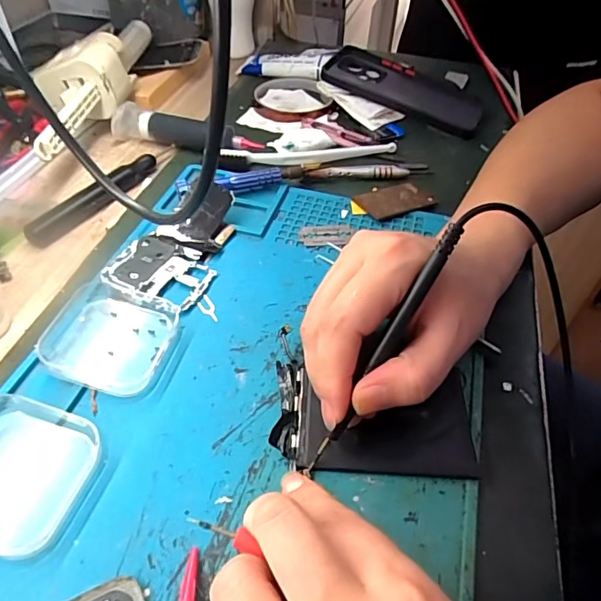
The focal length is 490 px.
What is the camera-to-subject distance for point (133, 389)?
26.6 cm

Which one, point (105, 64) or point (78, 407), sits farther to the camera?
point (105, 64)

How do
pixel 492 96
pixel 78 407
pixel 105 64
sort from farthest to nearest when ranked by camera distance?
pixel 492 96
pixel 105 64
pixel 78 407

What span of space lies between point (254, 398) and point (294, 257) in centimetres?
11.6

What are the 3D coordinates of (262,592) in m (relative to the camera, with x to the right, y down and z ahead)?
(-0.012, 0.093, 0.157)

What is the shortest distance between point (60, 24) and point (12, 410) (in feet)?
1.942

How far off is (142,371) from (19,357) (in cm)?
7.6

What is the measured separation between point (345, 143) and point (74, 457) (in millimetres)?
334

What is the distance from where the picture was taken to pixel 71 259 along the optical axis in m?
0.342

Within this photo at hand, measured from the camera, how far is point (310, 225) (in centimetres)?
36.7

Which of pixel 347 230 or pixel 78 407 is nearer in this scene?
pixel 78 407

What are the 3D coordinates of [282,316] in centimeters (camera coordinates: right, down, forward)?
(-1.1, 1.0, 30.6)

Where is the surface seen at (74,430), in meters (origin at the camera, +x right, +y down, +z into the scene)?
(-0.113, 0.065, 0.243)

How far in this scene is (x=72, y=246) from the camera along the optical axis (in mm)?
350

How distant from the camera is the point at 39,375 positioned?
0.868 feet

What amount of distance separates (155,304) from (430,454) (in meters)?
0.181

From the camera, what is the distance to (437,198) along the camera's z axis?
39.1cm

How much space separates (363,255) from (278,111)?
0.970 feet

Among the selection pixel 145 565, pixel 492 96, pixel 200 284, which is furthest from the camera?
pixel 492 96

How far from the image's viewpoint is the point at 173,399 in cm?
26.3

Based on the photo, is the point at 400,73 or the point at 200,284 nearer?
the point at 200,284

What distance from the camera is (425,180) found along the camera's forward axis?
1.355 feet

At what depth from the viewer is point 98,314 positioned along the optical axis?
0.291 meters
